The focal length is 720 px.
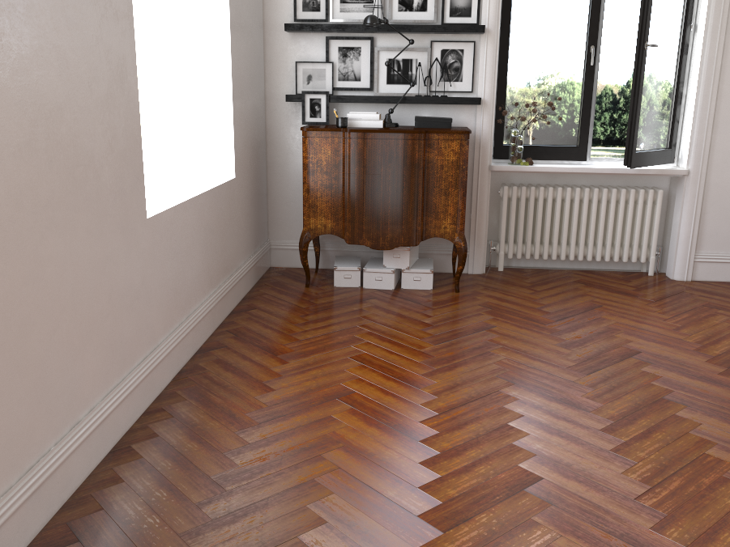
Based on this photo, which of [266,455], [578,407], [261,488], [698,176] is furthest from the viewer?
[698,176]

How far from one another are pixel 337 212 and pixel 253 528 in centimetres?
316

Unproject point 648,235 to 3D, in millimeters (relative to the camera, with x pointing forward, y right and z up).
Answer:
(5951, 2350, 312)

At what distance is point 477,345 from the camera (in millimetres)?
4313

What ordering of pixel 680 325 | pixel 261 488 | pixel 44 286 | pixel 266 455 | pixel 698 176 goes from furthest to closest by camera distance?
1. pixel 698 176
2. pixel 680 325
3. pixel 266 455
4. pixel 261 488
5. pixel 44 286

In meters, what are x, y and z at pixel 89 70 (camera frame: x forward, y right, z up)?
(2.76, -1.05, 0.77)

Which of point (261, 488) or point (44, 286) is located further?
point (261, 488)

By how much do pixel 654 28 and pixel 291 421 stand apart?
4032 millimetres

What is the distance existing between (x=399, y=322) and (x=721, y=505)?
240cm

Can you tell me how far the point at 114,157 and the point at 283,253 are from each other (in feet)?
10.3

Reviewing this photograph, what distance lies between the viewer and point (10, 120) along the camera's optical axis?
7.35ft

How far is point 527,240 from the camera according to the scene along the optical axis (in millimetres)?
6045

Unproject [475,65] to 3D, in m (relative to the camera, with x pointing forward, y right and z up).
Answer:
(5.62, 0.86, 1.62)

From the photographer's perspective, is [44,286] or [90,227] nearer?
[44,286]

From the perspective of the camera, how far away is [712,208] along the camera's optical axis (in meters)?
5.74

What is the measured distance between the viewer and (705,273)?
5.87 meters

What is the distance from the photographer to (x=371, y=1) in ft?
18.1

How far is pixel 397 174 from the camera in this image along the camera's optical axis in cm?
518

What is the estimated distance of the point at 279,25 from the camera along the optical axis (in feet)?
18.6

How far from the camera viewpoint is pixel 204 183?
4.64 meters

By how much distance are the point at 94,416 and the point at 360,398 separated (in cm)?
127

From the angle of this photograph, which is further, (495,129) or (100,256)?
(495,129)

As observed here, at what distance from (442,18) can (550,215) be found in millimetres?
1808
